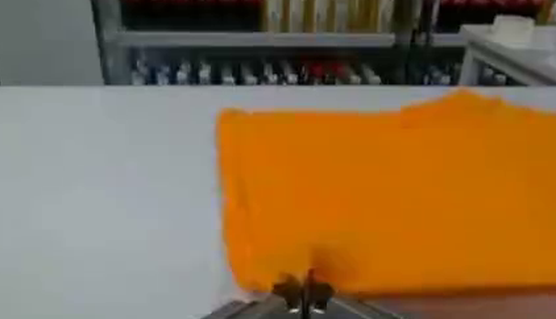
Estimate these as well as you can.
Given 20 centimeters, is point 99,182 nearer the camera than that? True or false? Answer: False
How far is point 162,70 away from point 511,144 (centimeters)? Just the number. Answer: 121.3
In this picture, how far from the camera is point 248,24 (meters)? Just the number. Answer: 1.423
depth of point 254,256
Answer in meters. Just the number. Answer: 0.344
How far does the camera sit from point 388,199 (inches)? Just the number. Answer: 17.2
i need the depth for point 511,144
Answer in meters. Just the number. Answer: 0.570
